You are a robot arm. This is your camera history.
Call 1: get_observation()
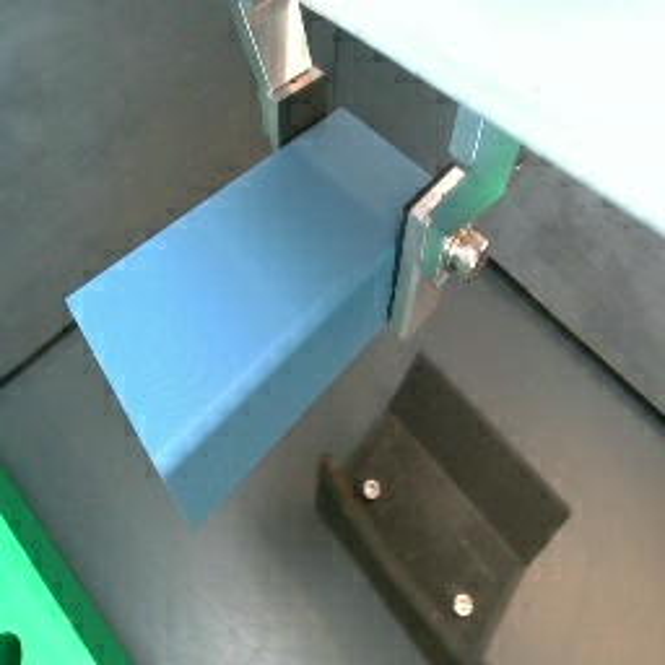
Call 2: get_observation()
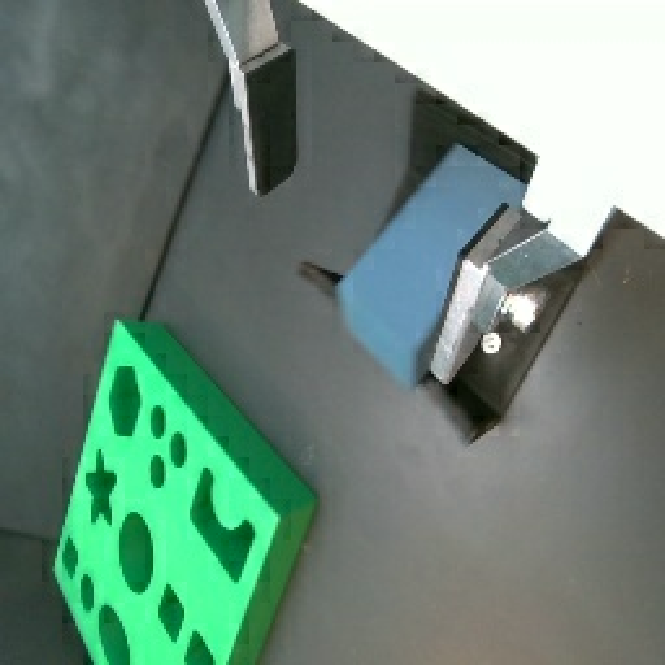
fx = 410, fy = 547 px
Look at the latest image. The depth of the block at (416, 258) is 208 millimetres.
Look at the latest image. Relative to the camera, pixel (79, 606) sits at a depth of 402 millimetres.
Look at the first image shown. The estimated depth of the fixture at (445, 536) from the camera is 267 millimetres.
